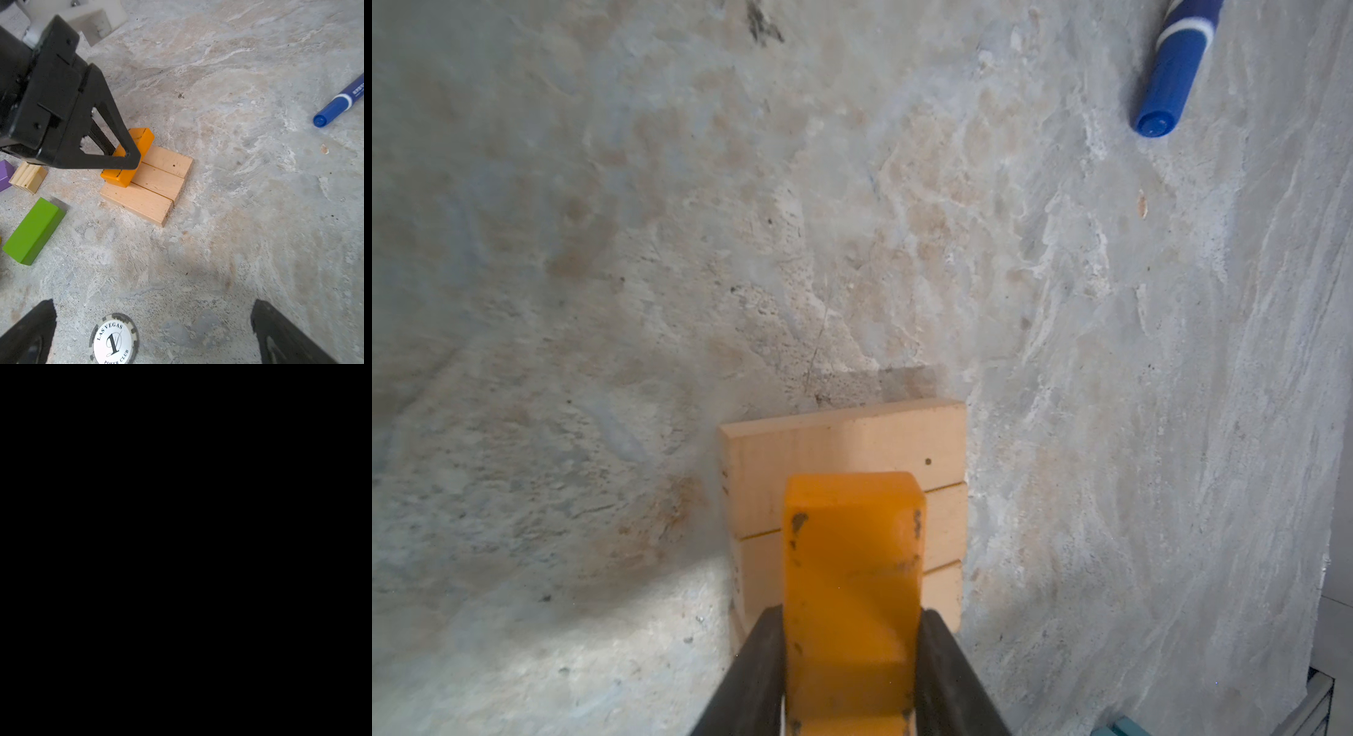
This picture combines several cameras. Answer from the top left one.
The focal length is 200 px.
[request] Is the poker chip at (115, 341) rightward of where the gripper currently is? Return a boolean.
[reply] false
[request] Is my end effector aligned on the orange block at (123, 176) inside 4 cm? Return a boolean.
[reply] true
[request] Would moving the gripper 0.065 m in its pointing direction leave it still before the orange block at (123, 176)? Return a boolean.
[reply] true
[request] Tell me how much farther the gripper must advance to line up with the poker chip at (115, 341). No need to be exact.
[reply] approximately 4 cm
